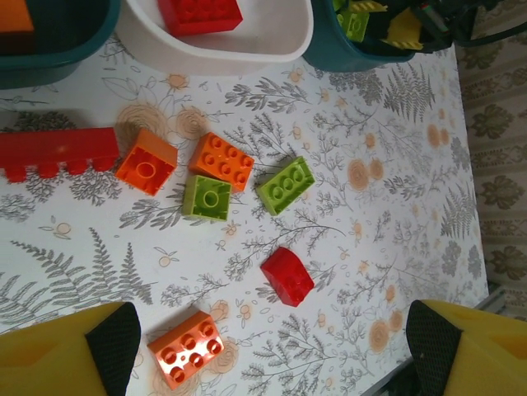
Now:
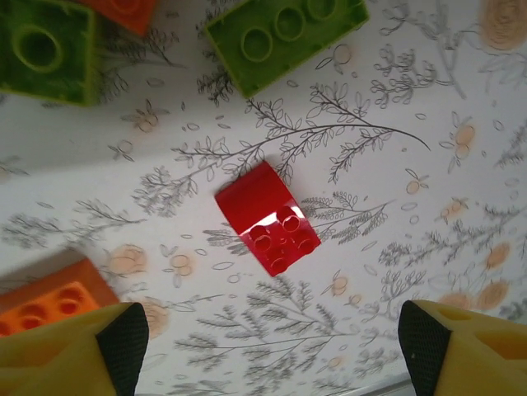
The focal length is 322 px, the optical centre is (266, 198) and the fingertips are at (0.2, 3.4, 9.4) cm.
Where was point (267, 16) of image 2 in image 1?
[280, 182]
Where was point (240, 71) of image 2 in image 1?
[273, 204]
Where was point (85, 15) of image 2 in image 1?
[229, 185]
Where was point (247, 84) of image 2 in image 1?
[277, 210]
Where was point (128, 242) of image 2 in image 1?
[220, 298]
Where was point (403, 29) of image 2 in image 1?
[323, 184]
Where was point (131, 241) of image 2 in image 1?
[222, 297]
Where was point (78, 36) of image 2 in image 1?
[225, 193]
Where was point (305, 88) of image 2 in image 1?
[292, 211]
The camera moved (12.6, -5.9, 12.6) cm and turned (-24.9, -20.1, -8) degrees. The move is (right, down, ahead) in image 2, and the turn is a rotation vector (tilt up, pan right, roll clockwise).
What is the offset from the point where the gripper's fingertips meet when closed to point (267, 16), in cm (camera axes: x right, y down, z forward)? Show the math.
Same point in image 1: (280, 182)
Lens distortion: small
Corrected for the turn = (280, 182) rotated by (24.9, 20.1, 8) degrees = (426, 31)
Disparity in x = 426 - 267 = 159 px
Pixels from centre = 426 - 266 = 160 px
Depth = (focal length * move right - pixels from centre * move ahead) / disparity = (322 * 12.6 - 160 * 12.6) / 159 = (4057.2 - 2016) / 159 = 2041.2 / 159 = 12.8 cm
Right of the camera = (x - centre x) * depth / focal length = (267 - 266) * 12.8 / 322 = 0.0 cm
Down from the camera = (y - centre y) * depth / focal length = (16 - 198) * 12.8 / 322 = -7.2 cm
From the fingertips = (right, down, depth) - fingertips = (0.0, -7.2, 12.8) - (0.2, 3.4, 9.4) = (-0.2, -10.6, 3.4) cm
Between the fingers? no
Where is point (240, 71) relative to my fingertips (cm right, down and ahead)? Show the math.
Same point in image 1: (273, 204)
Lens distortion: small
Corrected for the turn = (273, 204) rotated by (24.9, 20.1, 8) degrees = (410, 59)
Disparity in x = 410 - 240 = 170 px
Pixels from centre = 410 - 266 = 144 px
Depth = (focal length * move right - pixels from centre * move ahead) / disparity = (322 * 12.6 - 144 * 12.6) / 170 = (4057.2 - 1814.4) / 170 = 2242.8 / 170 = 13.2 cm
Right of the camera = (x - centre x) * depth / focal length = (240 - 266) * 13.2 / 322 = -1.1 cm
Down from the camera = (y - centre y) * depth / focal length = (71 - 198) * 13.2 / 322 = -5.2 cm
From the fingertips = (right, down, depth) - fingertips = (-1.1, -5.2, 13.2) - (0.2, 3.4, 9.4) = (-1.3, -8.6, 3.8) cm
Between the fingers? no
